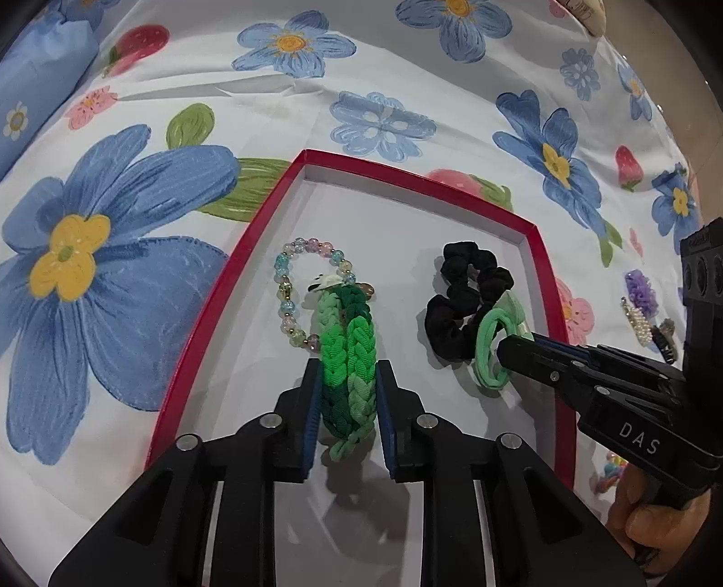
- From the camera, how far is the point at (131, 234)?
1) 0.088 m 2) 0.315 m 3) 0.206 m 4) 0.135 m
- 4) 0.135 m
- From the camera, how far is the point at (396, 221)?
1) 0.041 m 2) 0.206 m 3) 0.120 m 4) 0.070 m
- 2) 0.206 m
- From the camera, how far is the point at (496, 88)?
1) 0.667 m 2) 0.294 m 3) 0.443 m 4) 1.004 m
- 2) 0.294 m
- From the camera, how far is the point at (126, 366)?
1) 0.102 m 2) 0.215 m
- 1) 0.102 m
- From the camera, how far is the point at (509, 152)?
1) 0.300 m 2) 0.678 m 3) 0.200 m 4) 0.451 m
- 1) 0.300 m
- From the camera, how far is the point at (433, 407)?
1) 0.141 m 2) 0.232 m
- 1) 0.141 m
